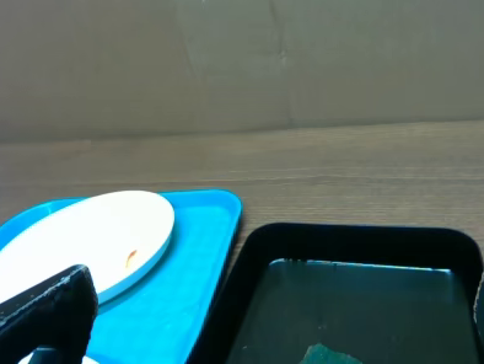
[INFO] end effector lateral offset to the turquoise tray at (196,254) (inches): left: 3.6
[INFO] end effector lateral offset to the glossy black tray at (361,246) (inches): right: 2.6
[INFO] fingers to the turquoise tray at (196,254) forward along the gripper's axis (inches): 9.7
